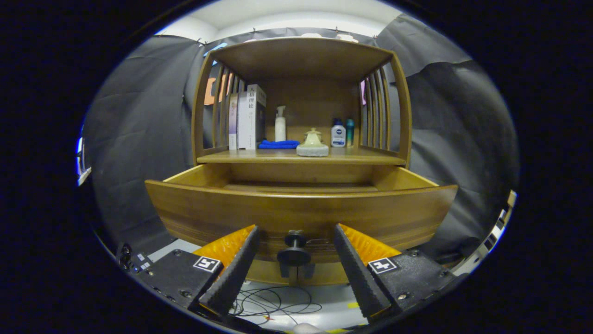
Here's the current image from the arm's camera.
Input: In this image, is the spot at pixel column 228, row 209 over 70 millimetres away from the camera? Return a boolean.
Output: true
Input: depth of the spot at pixel column 281, row 126 relative to the blue cloth at column 278, row 144, how much more
Report lengths in mm. Don't guess: give skip if it isn't shown.
Output: around 81 millimetres
Input: is there a white pump bottle here
Return a boolean.
Output: true
